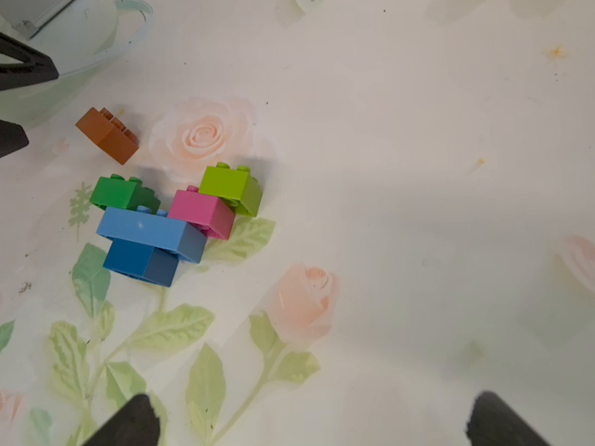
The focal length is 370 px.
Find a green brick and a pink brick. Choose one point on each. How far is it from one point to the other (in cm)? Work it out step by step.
Green brick: pixel (229, 183), depth ≈ 24.6 cm
Pink brick: pixel (196, 208), depth ≈ 24.3 cm
Gap across the image ≈ 2.6 cm
Depth gap = 24.6 − 24.3 = 0.3 cm
Total distance = √(gap across the image² + depth gap²) = √(2.6² + 0.3²) = 2.6 cm
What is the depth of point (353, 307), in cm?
23.4
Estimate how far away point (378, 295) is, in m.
0.23
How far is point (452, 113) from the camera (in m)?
0.27
